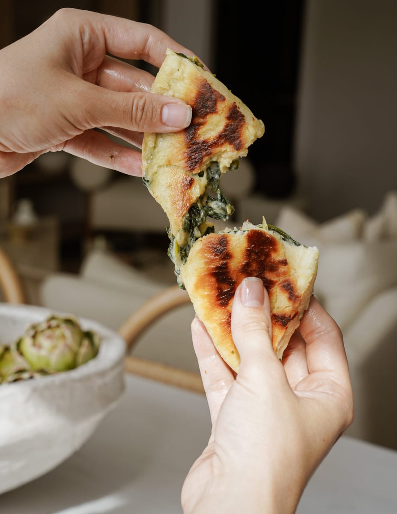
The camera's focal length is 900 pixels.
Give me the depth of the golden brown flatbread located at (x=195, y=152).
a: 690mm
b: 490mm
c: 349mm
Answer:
b
